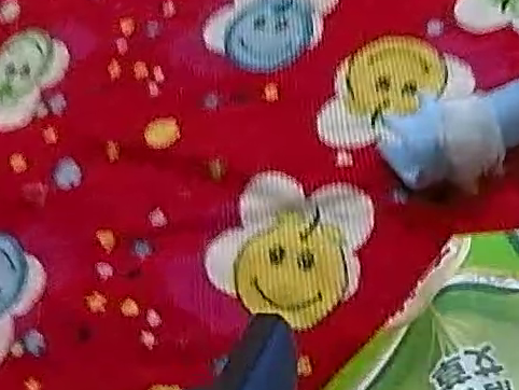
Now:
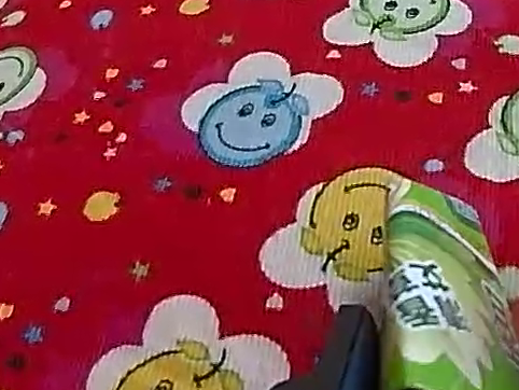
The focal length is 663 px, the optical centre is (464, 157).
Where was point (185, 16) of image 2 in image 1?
out of view
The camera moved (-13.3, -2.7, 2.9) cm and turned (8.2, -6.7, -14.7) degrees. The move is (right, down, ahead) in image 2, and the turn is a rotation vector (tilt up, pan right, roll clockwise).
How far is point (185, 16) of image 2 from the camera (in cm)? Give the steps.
Same point in image 1: out of view, so can't triangulate
Depth by eye ≈ 18.2 cm
